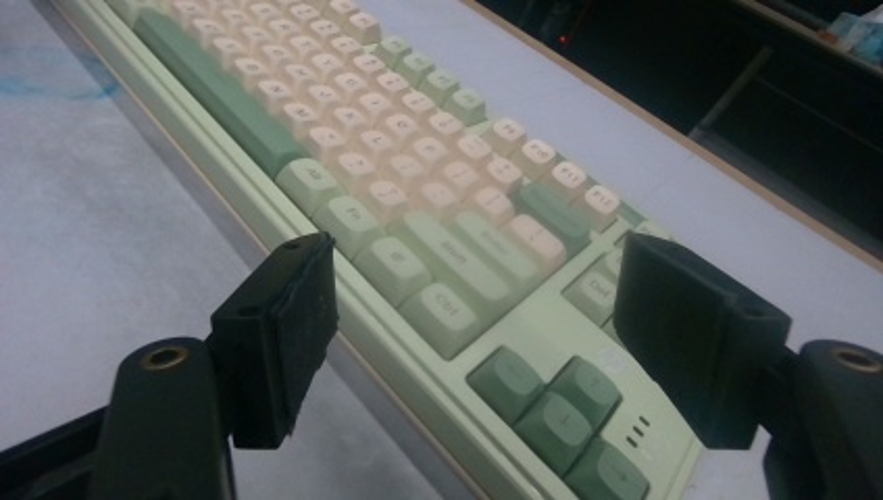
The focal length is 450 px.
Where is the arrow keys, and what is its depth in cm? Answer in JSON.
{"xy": [552, 401], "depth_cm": 12.9}
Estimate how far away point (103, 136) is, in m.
0.183
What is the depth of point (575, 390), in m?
0.136
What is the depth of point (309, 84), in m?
0.208
